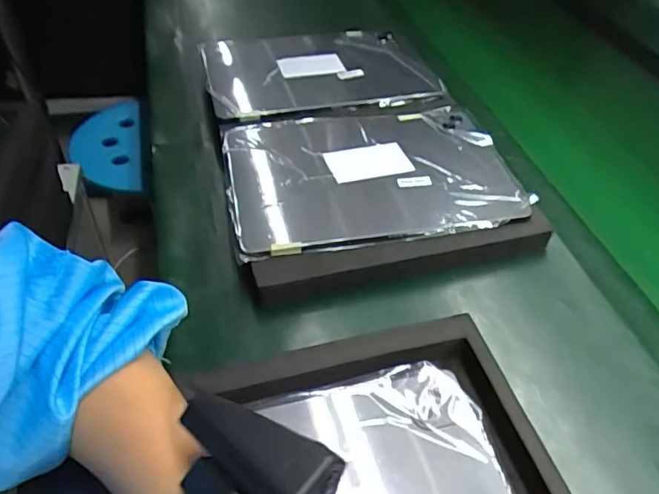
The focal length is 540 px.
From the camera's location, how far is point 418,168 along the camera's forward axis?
0.51 m

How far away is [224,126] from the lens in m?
0.54

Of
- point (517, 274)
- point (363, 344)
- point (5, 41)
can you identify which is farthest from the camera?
point (5, 41)

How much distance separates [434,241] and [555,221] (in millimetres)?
150

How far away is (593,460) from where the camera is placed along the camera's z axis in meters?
0.37

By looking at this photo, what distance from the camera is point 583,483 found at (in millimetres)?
352

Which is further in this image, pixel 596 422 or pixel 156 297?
pixel 596 422

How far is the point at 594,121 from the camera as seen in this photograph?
40.30 inches

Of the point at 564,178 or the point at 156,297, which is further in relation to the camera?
the point at 564,178

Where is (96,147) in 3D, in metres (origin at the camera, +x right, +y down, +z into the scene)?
(-0.432, -0.184, 1.019)

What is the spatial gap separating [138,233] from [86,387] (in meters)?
0.79

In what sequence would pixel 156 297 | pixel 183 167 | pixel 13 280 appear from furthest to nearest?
pixel 183 167, pixel 156 297, pixel 13 280

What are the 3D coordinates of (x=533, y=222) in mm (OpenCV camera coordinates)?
(178, -22, 469)

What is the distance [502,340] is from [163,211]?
1.041 feet

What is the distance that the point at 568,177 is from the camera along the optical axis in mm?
1060

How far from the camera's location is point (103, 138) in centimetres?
104.5

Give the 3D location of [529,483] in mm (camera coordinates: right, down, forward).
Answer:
(122, 145, 329)

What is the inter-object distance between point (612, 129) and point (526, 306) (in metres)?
0.72

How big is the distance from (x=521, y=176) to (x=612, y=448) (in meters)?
0.29

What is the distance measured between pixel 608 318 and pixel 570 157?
711 millimetres

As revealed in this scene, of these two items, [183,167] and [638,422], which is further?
[183,167]

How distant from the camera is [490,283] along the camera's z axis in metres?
0.47

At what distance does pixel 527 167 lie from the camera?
575mm
